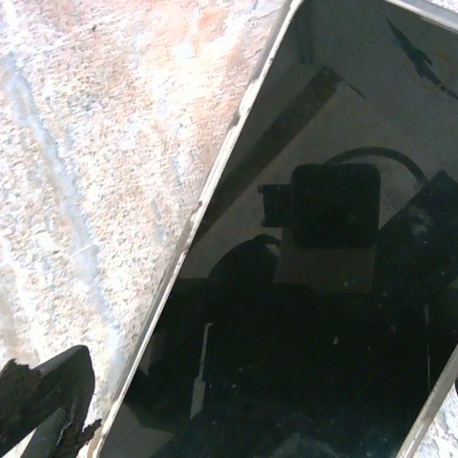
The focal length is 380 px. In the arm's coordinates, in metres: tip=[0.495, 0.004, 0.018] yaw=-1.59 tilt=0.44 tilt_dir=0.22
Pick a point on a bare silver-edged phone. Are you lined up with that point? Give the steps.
Bare silver-edged phone: at (341, 239)
Spot straight below the gripper: (276, 365)
Offset right in the image ≈ 0.015 m
Offset up in the image ≈ 0.032 m
Image right, in the arm's axes = (cos(yaw), sin(yaw)) = (cos(-1.59), sin(-1.59)) = (-0.019, -1.000)
Image up, in the arm's axes = (-sin(yaw), cos(yaw)) = (1.000, -0.019)
Move = offset right × image right + offset up × image up = 0.015 × (-0.019, -1.000) + 0.032 × (1.000, -0.019) = (0.032, -0.016) m
Target = tip + move = (0.495, 0.004) + (0.032, -0.016) = (0.527, -0.012) m
Distance to move = √(0.032² + (-0.016)²) = 0.036 m
Lined up (within 0.02 m)? 0.036 ≥ 0.02, so no
